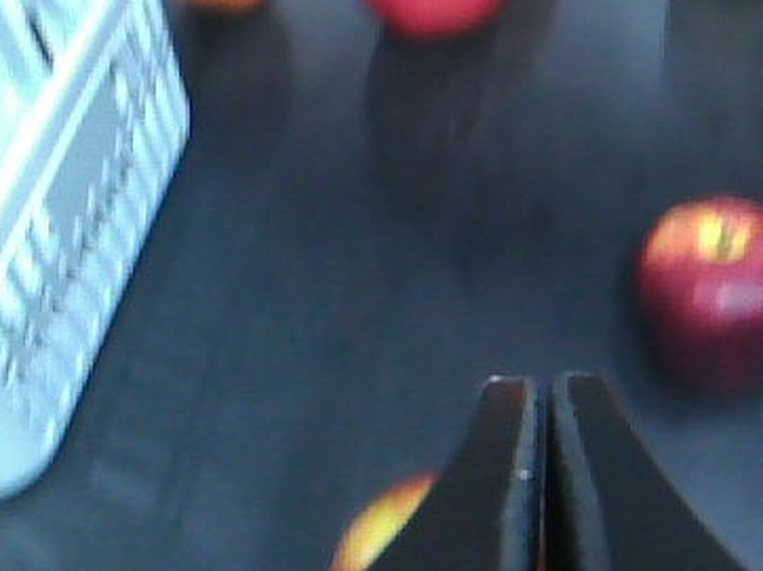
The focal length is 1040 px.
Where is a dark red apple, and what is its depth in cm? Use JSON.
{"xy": [719, 260], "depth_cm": 42.8}
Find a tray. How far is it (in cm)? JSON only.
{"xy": [397, 226], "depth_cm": 53.8}
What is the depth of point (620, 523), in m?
0.08
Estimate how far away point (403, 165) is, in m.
0.56
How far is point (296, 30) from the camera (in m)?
0.64
